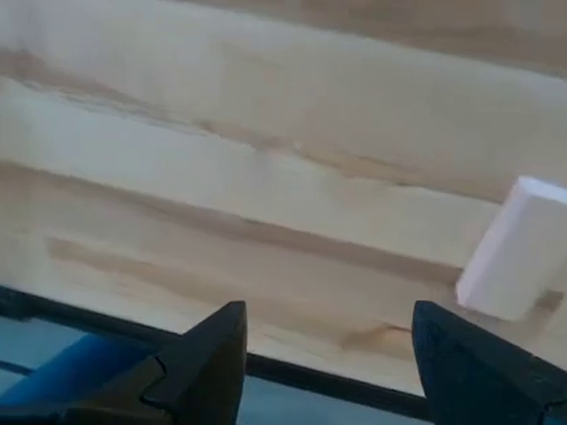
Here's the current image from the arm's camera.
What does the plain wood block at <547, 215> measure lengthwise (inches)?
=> The estimate for the length of the plain wood block at <547, 215> is 2.5in.
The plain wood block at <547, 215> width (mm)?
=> The plain wood block at <547, 215> has a width of 32mm.
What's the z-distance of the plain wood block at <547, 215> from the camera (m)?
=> From the viewpoint of this photo, the plain wood block at <547, 215> is 0.165m away.
